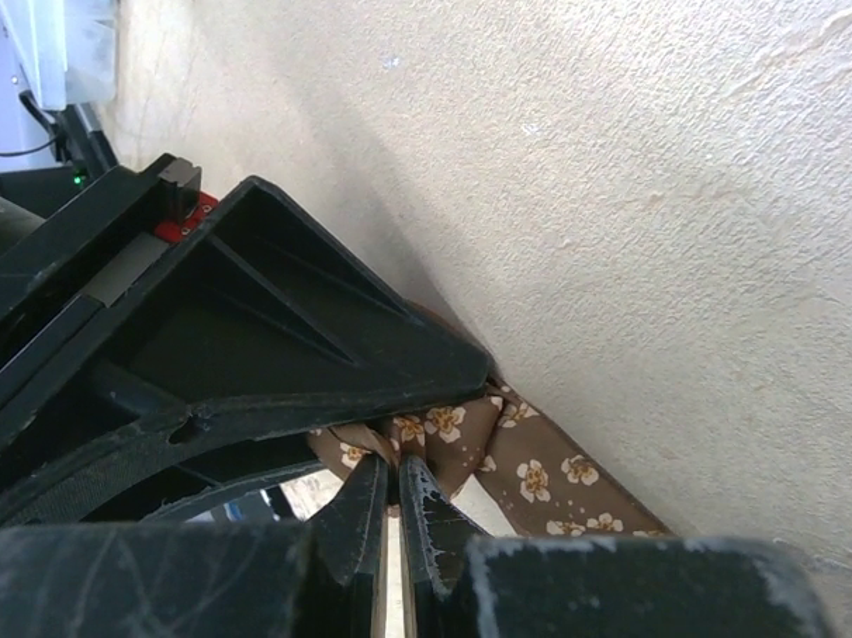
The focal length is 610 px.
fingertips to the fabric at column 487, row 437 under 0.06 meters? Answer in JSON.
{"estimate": true}
